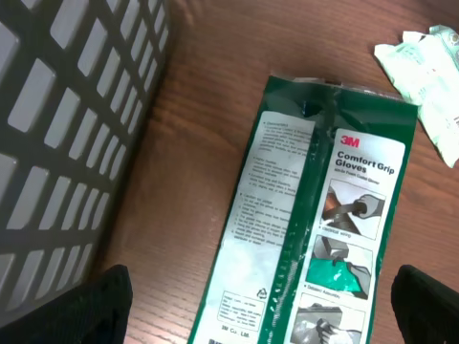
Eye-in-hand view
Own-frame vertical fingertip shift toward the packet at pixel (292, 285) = down
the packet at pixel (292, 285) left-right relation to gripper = right
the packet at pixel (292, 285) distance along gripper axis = 111 millimetres
